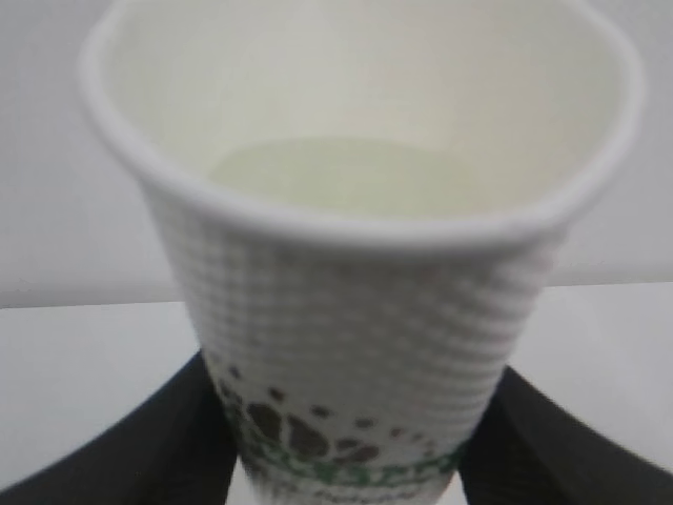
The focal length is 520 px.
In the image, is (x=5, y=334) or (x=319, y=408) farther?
(x=5, y=334)

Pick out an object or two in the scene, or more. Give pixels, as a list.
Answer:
- water [337,179]

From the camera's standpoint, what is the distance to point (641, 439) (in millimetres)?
286

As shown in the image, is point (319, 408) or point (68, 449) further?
point (68, 449)

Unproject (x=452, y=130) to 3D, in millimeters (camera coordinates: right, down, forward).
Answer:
(27, -24, 120)

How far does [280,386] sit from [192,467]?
2.4cm

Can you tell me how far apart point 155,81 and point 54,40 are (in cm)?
24.5

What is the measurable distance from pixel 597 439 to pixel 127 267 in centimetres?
36.4

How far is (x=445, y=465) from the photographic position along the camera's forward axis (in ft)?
0.310

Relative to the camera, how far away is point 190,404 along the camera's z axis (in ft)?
0.285

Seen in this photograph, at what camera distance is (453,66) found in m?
0.114

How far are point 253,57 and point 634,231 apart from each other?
38.8 cm

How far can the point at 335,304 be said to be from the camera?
0.060 metres

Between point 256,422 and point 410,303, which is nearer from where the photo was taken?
point 410,303

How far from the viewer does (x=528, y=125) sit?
4.01 inches

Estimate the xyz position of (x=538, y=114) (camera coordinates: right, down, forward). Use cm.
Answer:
(3.9, -2.3, 9.9)

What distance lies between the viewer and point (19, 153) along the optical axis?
0.325 meters

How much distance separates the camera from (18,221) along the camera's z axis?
1.160 ft
